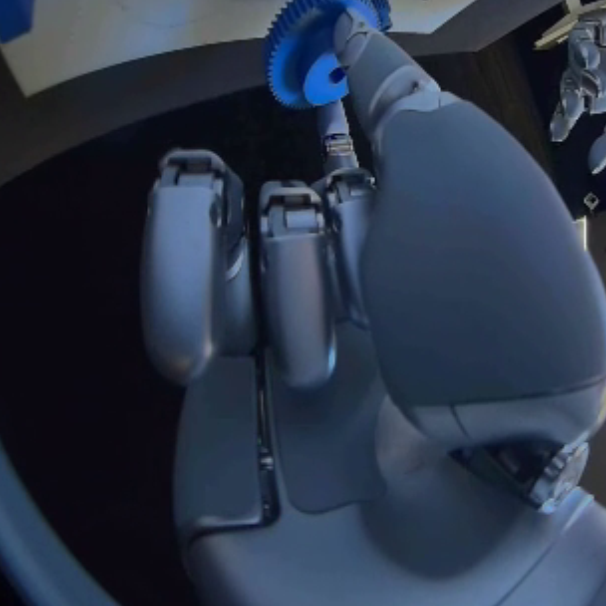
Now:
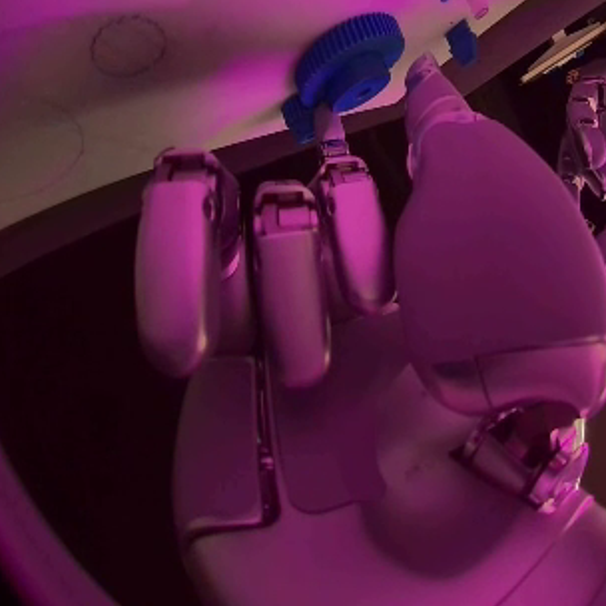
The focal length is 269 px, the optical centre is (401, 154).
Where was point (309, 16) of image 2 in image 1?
out of view
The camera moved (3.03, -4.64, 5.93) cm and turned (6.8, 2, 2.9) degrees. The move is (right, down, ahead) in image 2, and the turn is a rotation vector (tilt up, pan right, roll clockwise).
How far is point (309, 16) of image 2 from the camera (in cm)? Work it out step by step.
In image 1: out of view, so can't triangulate
Depth ≈ 9.3 cm
